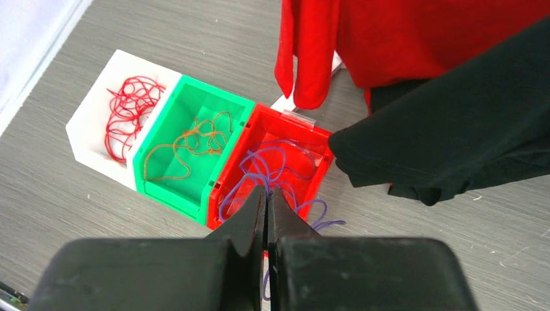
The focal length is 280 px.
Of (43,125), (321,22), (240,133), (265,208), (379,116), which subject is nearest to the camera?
(265,208)

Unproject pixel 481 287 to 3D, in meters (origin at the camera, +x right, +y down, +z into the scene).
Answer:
(0.277, 0.171, 0.366)

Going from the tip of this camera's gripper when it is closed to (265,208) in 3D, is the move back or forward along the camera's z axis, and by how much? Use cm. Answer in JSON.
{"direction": "back", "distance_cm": 3.9}

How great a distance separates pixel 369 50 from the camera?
0.288 metres

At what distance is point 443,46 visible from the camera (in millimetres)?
306

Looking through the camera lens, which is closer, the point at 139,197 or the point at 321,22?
the point at 321,22

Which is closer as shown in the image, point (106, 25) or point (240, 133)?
point (240, 133)

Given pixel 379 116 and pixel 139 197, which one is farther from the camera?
pixel 139 197

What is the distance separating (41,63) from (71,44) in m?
0.076

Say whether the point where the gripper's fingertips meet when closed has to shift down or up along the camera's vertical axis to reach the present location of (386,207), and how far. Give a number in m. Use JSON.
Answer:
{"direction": "down", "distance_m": 0.053}

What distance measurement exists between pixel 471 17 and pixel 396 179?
178mm

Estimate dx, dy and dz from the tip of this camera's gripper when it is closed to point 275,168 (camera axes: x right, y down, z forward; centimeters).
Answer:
(0.9, -0.4, 28.4)

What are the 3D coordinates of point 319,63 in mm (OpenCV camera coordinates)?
(47, -94, 275)

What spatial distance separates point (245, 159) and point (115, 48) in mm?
355

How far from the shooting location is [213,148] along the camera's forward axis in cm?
44.9

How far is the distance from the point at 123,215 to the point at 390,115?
0.429m

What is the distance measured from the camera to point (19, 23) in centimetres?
54.7

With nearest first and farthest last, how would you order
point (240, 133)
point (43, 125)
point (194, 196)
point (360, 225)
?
point (240, 133)
point (360, 225)
point (194, 196)
point (43, 125)

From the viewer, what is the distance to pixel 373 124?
0.165m

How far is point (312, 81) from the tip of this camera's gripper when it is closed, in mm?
184

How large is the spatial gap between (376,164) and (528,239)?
356 mm

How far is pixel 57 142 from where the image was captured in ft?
1.593

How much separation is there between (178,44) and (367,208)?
0.435 meters

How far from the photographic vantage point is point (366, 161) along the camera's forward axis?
18.5cm

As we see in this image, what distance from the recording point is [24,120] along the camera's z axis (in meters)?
0.504

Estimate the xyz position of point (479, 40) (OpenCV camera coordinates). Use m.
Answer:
(0.212, -0.121, 0.282)

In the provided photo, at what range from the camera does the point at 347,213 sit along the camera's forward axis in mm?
408
